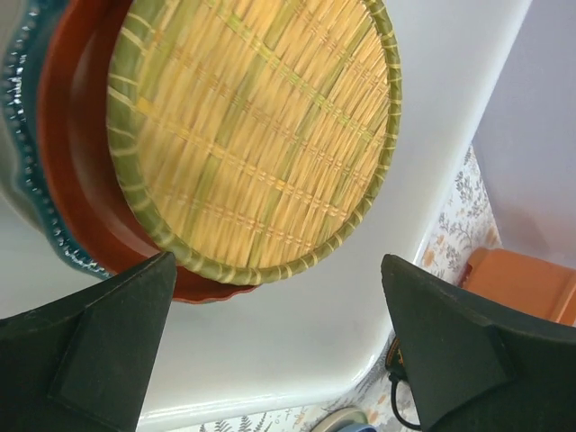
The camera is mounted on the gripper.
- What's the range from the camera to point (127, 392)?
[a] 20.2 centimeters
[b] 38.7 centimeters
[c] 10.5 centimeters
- [c] 10.5 centimeters
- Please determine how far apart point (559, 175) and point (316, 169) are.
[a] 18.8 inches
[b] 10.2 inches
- [a] 18.8 inches
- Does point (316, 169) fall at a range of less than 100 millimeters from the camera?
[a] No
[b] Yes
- [a] No
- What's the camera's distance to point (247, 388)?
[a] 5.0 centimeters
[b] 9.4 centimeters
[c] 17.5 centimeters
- [c] 17.5 centimeters
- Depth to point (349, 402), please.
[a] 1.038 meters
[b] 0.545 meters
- [b] 0.545 meters
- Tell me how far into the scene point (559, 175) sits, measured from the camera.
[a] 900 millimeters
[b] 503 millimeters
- [b] 503 millimeters
